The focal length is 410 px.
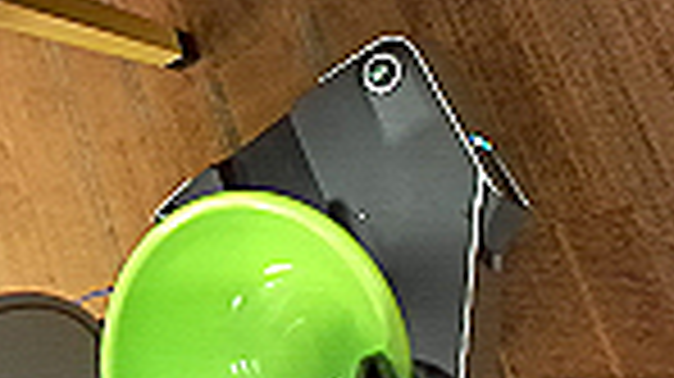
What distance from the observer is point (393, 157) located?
0.579 meters

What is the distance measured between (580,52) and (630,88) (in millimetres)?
102

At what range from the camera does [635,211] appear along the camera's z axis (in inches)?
28.18

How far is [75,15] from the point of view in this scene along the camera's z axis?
82.2 centimetres

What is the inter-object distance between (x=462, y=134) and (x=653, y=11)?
1.451 feet

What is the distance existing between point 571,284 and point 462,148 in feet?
1.399

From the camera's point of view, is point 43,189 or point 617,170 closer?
point 617,170

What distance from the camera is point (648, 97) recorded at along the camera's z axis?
0.692 metres

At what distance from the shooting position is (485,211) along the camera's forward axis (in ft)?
1.723

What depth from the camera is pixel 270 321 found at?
177 millimetres

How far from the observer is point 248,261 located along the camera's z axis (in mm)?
178

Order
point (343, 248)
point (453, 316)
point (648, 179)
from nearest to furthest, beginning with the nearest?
point (343, 248), point (453, 316), point (648, 179)

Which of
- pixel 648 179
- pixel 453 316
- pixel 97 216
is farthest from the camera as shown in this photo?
pixel 97 216

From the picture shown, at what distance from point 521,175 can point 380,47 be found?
0.385 metres

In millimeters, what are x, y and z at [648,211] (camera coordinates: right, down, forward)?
(532, 39, 708)

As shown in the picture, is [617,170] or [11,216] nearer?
[617,170]

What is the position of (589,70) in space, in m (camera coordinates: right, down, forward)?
(0.440, -0.207, 0.723)

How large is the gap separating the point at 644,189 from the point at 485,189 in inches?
15.14

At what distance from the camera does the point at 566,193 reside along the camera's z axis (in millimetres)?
755

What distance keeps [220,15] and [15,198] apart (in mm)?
1223

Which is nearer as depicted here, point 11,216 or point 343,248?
point 343,248

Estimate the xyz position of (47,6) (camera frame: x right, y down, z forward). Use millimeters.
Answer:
(-554, -350, 780)

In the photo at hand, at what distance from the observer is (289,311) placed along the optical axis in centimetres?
17.6
